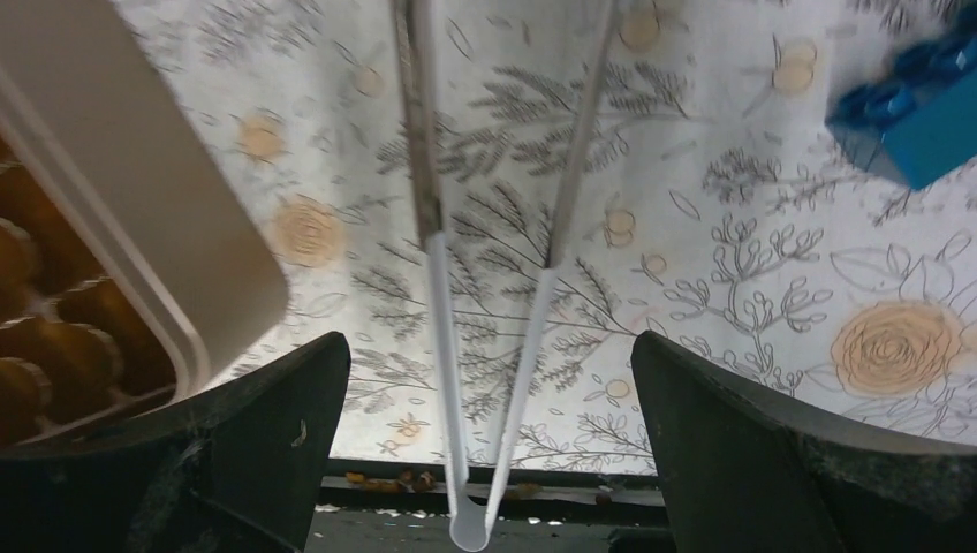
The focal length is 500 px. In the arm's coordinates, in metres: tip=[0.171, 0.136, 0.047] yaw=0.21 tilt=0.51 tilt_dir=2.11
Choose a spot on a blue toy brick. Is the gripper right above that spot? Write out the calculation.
Blue toy brick: at (900, 123)
Spot straight below the gripper: (512, 285)
Error right in the image ~ 0.100 m
Error up in the image ~ 0.062 m
Image right, in the arm's axes = (cos(yaw), sin(yaw)) = (cos(0.21), sin(0.21)) = (0.978, 0.208)
Image up, in the arm's axes = (-sin(yaw), cos(yaw)) = (-0.208, 0.978)
Move = error right * image right + error up * image up = 0.100 * (0.978, 0.208) + 0.062 * (-0.208, 0.978) = (0.085, 0.081) m
Goal = tip + move = (0.171, 0.136) + (0.085, 0.081) = (0.256, 0.217) m
Length of the move = sqrt(0.085**2 + 0.081**2) = 0.117 m
Lined up (within 0.02 m)? 0.117 >= 0.02, so no
